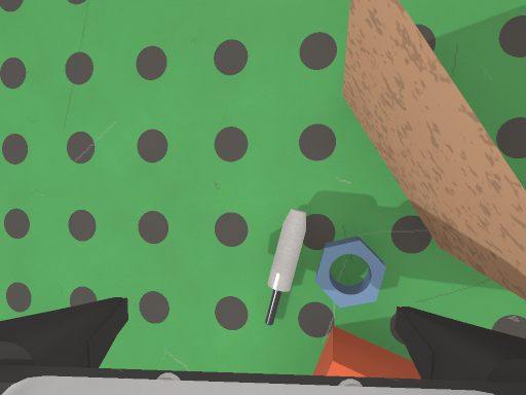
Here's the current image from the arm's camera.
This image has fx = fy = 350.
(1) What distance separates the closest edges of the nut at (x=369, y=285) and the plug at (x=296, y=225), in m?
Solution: around 0.009 m
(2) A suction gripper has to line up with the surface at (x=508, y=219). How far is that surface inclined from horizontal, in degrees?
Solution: around 90 degrees
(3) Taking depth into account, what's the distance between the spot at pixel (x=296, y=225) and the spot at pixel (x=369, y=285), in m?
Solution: around 0.038 m
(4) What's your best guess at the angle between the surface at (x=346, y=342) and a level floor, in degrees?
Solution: around 90 degrees
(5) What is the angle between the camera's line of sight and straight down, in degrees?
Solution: around 12 degrees
